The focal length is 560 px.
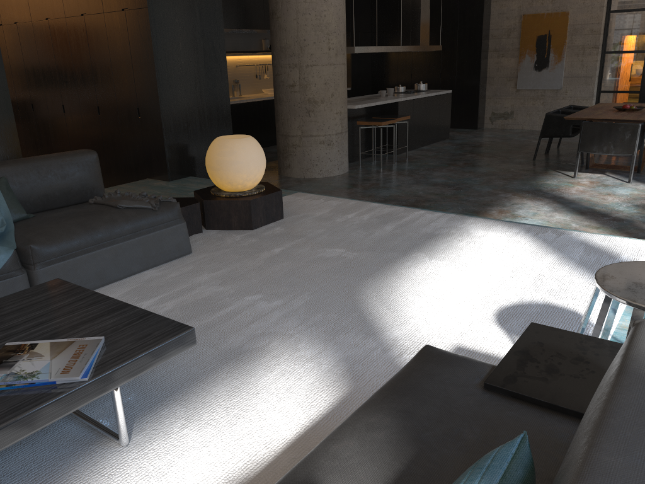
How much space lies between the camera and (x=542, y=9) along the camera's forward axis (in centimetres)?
1139

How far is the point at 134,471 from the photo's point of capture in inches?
68.3

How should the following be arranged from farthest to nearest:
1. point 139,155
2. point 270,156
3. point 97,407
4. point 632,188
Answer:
point 270,156 > point 632,188 > point 139,155 > point 97,407

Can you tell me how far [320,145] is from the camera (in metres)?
7.96

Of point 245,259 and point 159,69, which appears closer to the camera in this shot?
point 245,259

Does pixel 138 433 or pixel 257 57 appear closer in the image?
pixel 138 433

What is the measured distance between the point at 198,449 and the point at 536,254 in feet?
8.04

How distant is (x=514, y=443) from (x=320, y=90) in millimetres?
7243

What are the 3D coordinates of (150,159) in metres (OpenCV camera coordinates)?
(-1.86, -0.89, 6.04)

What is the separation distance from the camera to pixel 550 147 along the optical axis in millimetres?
9882

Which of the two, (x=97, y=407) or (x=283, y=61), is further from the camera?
(x=283, y=61)

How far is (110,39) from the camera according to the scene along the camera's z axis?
5.89 metres

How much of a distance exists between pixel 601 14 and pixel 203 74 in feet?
28.2

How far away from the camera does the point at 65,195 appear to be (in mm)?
3491

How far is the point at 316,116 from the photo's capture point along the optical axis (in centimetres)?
783

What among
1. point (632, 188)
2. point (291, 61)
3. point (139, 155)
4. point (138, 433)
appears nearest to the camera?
point (138, 433)

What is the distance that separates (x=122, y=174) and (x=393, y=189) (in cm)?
333

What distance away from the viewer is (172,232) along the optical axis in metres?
3.54

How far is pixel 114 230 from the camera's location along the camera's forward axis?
10.5ft

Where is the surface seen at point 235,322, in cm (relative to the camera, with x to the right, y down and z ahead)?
(-42, 39, 270)

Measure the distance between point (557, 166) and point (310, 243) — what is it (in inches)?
230

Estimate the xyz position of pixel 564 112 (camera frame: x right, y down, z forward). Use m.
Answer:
(3.88, -2.08, 8.98)

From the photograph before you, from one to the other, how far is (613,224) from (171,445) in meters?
5.07
